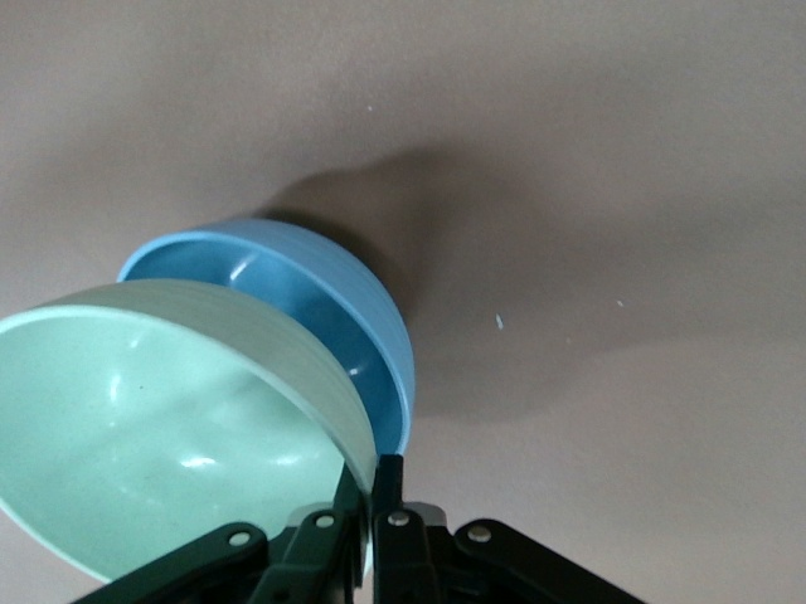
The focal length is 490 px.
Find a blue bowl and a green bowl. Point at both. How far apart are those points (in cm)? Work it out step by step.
Blue bowl: at (348, 295), depth ≈ 17.8 cm
Green bowl: at (171, 409), depth ≈ 19.3 cm
Offset across the image ≈ 8.5 cm
Depth offset = 19.3 - 17.8 = 1.5 cm
Distance = sqrt(offset across the image^2 + depth offset^2) = sqrt(8.5^2 + 1.5^2) = 8.6 cm
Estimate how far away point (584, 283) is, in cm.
19.5
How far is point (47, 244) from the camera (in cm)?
28.4
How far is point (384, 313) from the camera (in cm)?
19.9
